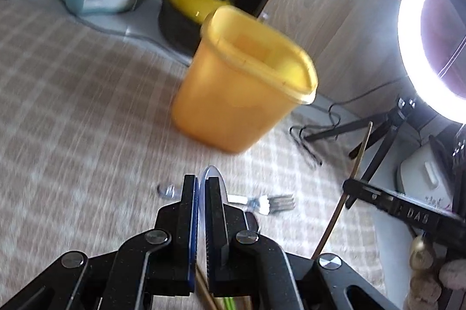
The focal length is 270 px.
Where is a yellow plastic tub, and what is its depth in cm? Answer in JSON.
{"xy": [247, 75], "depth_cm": 25.7}
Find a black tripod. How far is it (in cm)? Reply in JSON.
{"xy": [388, 122], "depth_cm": 35.6}
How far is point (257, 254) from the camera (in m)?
0.070
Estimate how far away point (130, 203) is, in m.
0.254
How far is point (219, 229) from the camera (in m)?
0.084
